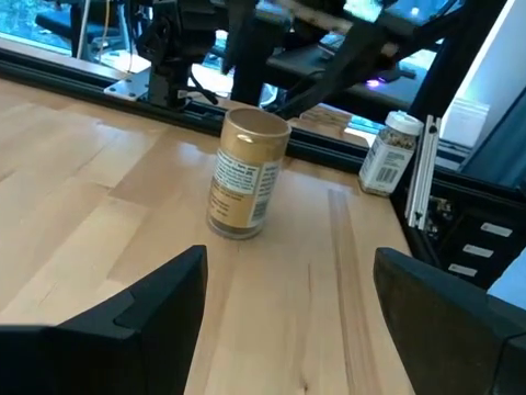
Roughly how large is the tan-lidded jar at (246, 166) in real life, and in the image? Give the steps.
Actual size ≈ 12.2 cm
Edge pixels: (229, 237), (261, 110)
Size in the image = √((261 − 229)² + (237 − 110)²) = 131 px
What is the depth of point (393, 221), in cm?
44.8
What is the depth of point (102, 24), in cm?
219.3
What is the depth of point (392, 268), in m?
0.092
